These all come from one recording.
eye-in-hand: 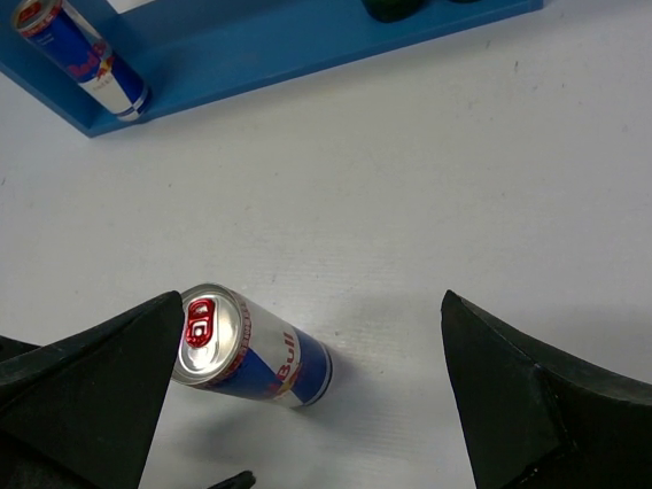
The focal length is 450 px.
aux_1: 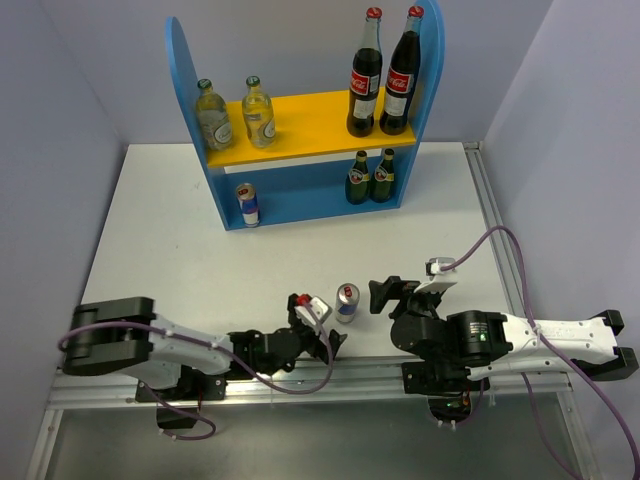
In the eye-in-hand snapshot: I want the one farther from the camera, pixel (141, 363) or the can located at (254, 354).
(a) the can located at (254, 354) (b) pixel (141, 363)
(a) the can located at (254, 354)
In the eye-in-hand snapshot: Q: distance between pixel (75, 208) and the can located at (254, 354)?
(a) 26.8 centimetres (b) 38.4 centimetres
(b) 38.4 centimetres
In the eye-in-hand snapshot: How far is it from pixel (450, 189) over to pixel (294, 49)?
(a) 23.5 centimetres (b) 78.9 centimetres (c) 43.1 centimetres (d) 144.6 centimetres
(a) 23.5 centimetres
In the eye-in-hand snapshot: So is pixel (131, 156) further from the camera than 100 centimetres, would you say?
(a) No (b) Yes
(a) No
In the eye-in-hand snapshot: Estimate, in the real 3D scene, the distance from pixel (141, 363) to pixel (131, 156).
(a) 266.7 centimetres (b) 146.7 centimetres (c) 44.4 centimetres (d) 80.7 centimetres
(c) 44.4 centimetres
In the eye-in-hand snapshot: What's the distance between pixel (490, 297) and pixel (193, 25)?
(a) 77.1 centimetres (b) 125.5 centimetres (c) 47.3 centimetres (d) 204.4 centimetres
(c) 47.3 centimetres
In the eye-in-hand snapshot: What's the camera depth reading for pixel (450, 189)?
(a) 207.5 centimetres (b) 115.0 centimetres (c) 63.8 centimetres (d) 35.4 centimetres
(d) 35.4 centimetres
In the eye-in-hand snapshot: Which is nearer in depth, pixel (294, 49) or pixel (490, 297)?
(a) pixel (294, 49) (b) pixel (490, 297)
(b) pixel (490, 297)
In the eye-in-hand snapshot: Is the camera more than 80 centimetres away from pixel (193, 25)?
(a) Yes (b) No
(b) No
